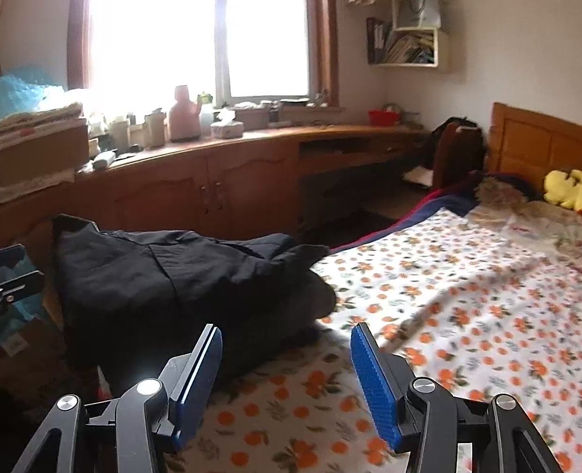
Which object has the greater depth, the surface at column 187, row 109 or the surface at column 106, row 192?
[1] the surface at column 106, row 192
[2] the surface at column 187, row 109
2

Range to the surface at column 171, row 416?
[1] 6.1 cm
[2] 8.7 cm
1

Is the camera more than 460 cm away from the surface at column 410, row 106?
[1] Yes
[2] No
2

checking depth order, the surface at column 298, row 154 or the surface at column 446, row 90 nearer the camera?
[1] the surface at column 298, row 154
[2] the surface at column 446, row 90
1

